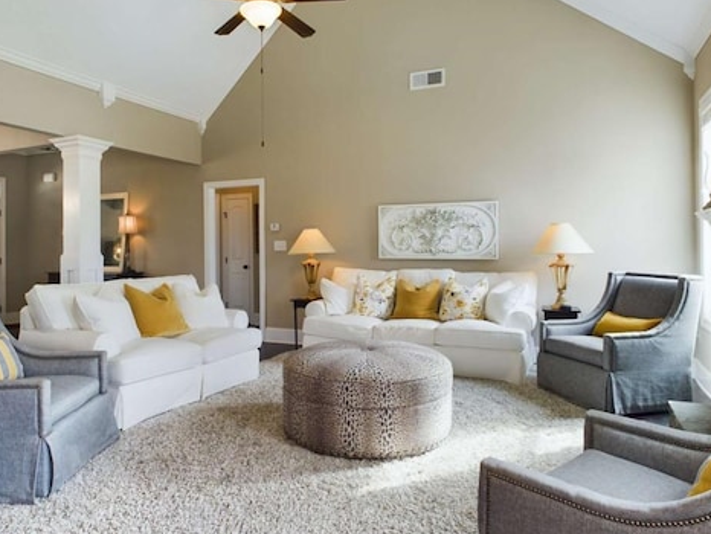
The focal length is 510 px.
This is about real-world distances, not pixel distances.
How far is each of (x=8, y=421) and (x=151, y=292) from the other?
1.93 metres

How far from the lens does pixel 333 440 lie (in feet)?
9.12

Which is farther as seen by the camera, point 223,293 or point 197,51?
point 223,293

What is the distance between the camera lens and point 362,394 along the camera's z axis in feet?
8.97

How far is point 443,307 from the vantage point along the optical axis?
4.81 m

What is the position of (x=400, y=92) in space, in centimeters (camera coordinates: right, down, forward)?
(49, -191, 554)

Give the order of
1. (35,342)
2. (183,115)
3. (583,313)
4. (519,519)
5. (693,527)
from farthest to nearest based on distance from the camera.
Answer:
(183,115), (583,313), (35,342), (519,519), (693,527)

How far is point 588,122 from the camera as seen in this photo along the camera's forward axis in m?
4.92

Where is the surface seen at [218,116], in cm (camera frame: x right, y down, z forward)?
(-177, -195, 647)

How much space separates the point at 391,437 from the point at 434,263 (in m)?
3.00

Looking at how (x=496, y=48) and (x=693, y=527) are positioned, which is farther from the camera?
(x=496, y=48)

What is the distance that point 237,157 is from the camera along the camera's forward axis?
6.39m

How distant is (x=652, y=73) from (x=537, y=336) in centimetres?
262

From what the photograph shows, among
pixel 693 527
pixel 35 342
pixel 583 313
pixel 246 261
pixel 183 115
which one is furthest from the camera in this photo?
pixel 246 261

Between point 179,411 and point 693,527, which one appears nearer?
point 693,527

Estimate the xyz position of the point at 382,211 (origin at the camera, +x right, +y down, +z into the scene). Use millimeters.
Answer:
(288, -621, 5660)

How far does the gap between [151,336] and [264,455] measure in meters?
1.52

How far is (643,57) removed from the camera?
4.71 m

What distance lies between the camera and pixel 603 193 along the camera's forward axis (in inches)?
193

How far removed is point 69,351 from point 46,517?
1.06m

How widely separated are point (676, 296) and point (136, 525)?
3609 millimetres

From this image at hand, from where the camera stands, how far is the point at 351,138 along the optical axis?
228 inches

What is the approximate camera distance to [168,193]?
6829 mm
